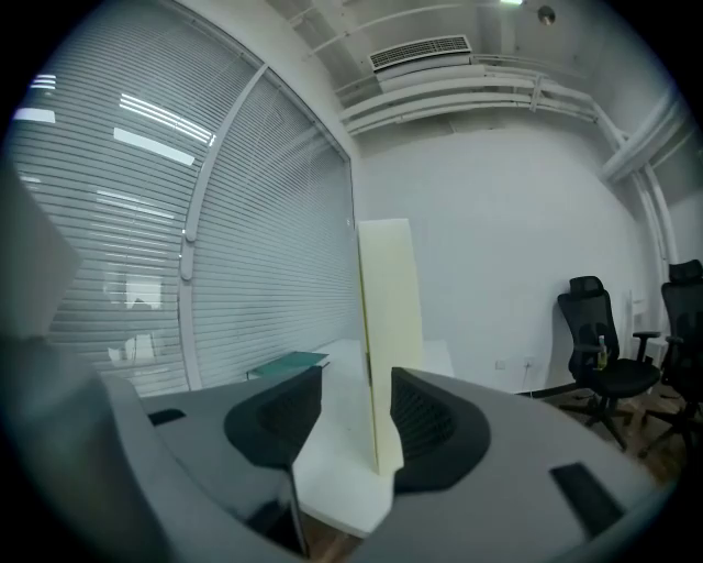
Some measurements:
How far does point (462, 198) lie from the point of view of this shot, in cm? Roughly 116.4 centimetres
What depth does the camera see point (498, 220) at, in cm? Roughly 104.0 centimetres
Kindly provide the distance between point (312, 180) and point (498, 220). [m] Roughly 1.429 metres
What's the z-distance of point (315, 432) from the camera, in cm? Roughly 24.2 centimetres
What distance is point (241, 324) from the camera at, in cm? Roughly 48.7 centimetres
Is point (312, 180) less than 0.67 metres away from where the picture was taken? No
